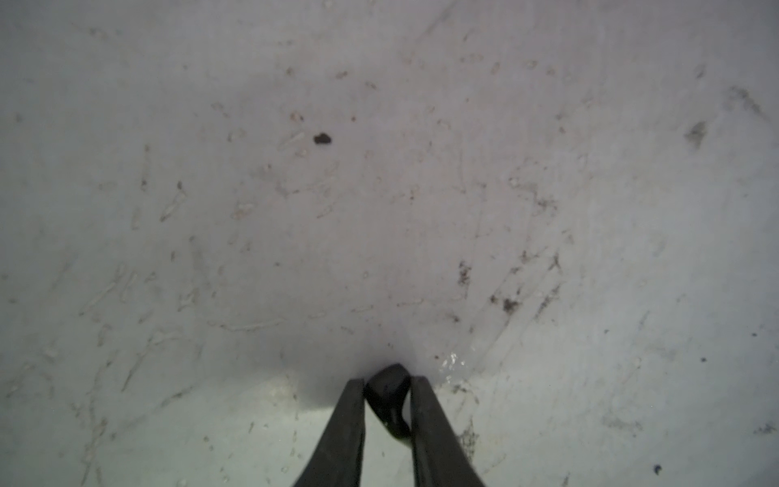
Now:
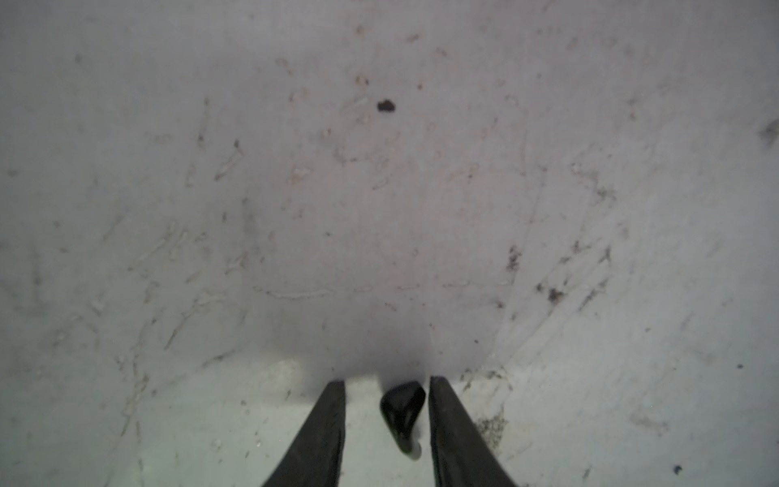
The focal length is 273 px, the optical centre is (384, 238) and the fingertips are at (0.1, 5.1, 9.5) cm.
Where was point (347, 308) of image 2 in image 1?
[303, 335]
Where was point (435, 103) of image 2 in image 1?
[370, 133]
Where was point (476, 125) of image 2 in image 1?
[412, 149]
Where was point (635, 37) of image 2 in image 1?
[554, 58]
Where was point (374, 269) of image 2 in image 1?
[327, 294]
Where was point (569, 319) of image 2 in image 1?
[527, 327]
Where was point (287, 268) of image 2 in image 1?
[239, 300]
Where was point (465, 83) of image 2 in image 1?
[397, 112]
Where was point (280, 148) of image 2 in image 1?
[222, 186]
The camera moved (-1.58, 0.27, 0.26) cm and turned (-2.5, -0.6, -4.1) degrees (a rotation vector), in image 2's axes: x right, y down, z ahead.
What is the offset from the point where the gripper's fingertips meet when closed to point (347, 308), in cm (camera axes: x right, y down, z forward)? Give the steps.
In image 1: (303, 335)
Lens distortion: small
Without the rotation = (303, 335) rotated by (2.5, 0.6, 4.1) degrees = (301, 316)
Shift in x = 301 - 347 = -46 px
Pixels from centre = 301 - 384 = -83 px
Depth = (focal length * move right - pixels from centre * move ahead) / shift = (273 * (-1.58) - (-83) * 0.26) / (-46) = (-431.34 - (-21.58)) / (-46) = -409.76 / (-46) = 8.9 cm
Right of the camera ~ -1.2 cm
Down from the camera ~ 2.1 cm
From the fingertips = (right, down, depth) - fingertips = (-1.2, 2.1, 8.9) - (0.1, 5.1, 9.5) = (-1.3, -3.0, -0.6) cm
If I closed now, would that point be between the fingertips? no
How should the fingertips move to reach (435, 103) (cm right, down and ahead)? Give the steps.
In image 1: (370, 133)
Lens distortion: small
Without the rotation = (370, 133) rotated by (2.5, 0.6, 4.1) degrees = (381, 118)
Shift in x = 381 - 435 = -54 px
Pixels from centre = 381 - 384 = -3 px
Depth = (focal length * move right - pixels from centre * move ahead) / shift = (273 * (-1.58) - (-3) * 0.26) / (-54) = (-431.34 - (-0.78)) / (-54) = -430.56 / (-54) = 8.0 cm
Right of the camera ~ 1.5 cm
Down from the camera ~ -3.7 cm
From the fingertips = (right, down, depth) - fingertips = (1.5, -3.7, 8.0) - (0.1, 5.1, 9.5) = (1.4, -8.8, -1.5) cm
If I closed now, would that point be between the fingertips? no
